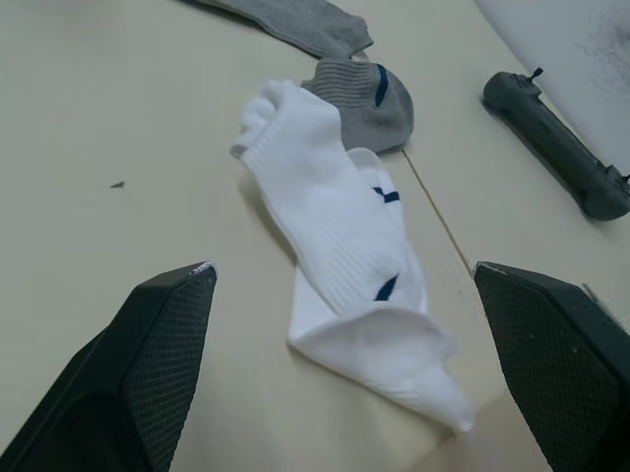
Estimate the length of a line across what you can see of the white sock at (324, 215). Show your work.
True size ~ 18.0 cm
Opposite edges: (276, 81), (389, 397)
Apparent size = sqrt((389 - 276)**2 + (397 - 81)**2) = 336 px
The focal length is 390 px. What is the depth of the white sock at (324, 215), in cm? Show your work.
Distance = focal length * true size / apparent size = 390 * 18.0 / 336 = 20.9 cm
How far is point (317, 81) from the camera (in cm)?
32.3
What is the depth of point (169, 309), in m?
0.072
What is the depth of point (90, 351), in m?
0.065
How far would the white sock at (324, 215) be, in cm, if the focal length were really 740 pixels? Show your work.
Distance = focal length * true size / apparent size = 740 * 18.0 / 336 = 39.6 cm
